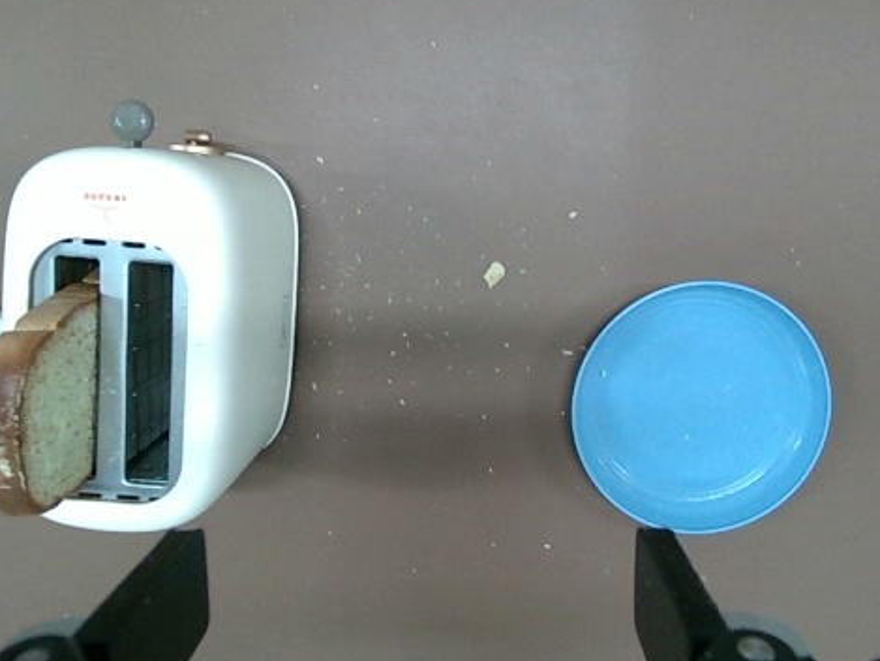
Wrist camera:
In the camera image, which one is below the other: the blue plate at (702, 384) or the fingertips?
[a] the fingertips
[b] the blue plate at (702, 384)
a

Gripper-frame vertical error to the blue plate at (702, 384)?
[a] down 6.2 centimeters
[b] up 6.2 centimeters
a

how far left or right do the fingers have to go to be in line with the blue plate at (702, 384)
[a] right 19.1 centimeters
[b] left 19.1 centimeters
a

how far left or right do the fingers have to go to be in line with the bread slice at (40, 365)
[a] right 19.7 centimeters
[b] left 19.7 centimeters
b

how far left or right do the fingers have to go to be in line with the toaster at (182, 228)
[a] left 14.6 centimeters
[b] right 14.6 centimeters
a

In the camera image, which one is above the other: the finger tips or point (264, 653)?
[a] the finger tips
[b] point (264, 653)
a

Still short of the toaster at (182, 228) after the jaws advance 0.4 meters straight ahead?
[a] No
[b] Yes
a

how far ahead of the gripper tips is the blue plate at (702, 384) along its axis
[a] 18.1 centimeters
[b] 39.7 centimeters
b

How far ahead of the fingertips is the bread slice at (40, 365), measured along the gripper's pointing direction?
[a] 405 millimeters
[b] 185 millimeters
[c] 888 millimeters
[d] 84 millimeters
b

